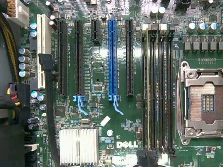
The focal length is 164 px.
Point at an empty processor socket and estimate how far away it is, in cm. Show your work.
Location: (208, 102)
Endpoints: (207, 69), (208, 137)
Size in pixels = √((208 - 207)² + (137 - 69)²) = 68 px
Actual size ≈ 8.4 cm
Depth = focal length · actual size / size in pixels = 164 · 8.4 / 68 = 20.3 cm
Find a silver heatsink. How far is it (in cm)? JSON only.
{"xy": [79, 146], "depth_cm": 19.3}
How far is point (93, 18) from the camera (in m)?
0.203
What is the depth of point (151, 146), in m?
0.200
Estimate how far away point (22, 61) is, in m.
0.195
